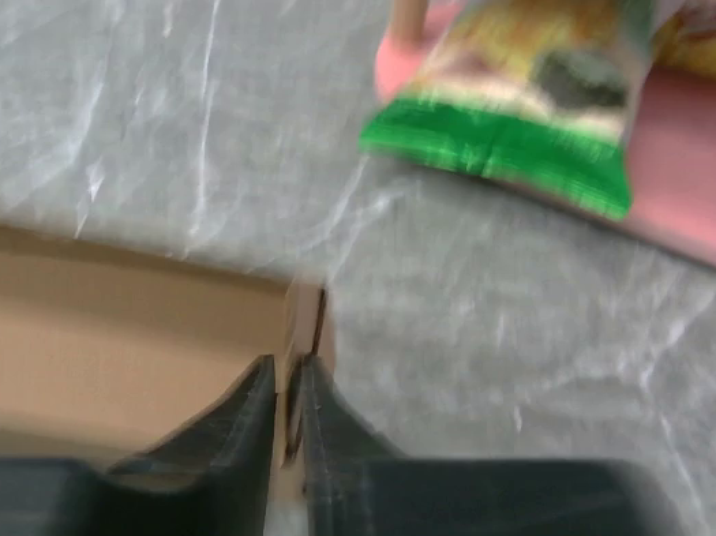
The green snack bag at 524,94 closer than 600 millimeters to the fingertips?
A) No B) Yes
B
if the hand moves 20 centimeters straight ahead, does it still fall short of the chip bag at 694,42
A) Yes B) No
A
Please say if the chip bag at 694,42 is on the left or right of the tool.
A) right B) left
A
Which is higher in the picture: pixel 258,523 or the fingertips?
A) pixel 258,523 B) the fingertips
B
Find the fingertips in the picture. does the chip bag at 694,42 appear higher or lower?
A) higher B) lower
A
